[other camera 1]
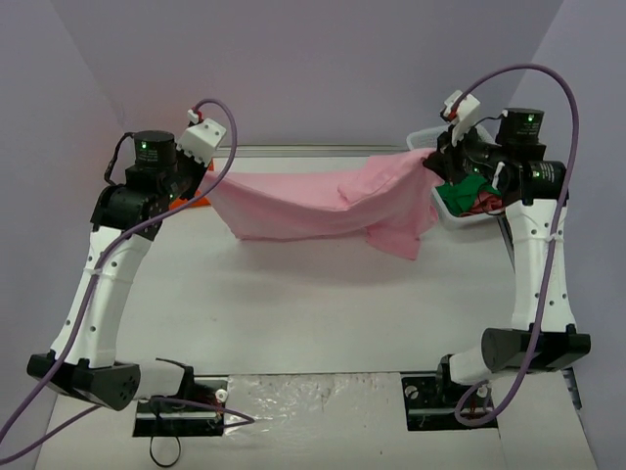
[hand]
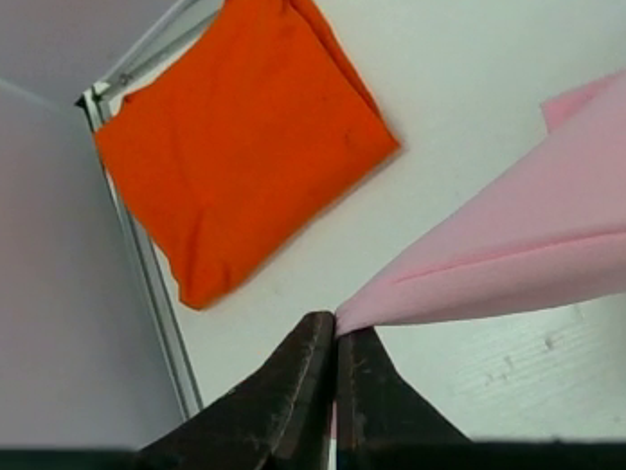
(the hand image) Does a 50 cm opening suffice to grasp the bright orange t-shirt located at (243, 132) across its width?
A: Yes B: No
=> A
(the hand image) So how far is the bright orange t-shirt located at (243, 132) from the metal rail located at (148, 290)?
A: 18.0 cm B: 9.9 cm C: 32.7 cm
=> A
